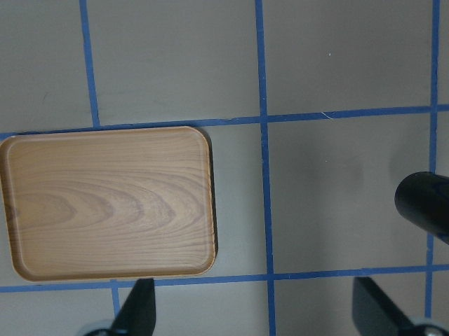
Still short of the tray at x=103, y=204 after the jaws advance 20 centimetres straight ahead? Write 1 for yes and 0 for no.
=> 1
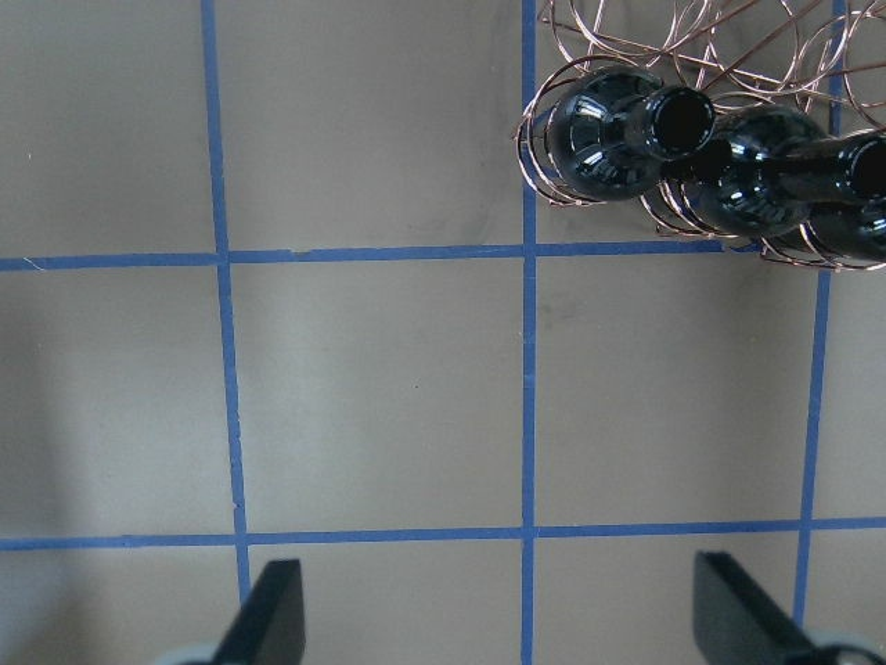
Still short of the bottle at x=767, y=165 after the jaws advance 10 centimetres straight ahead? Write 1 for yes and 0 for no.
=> 1
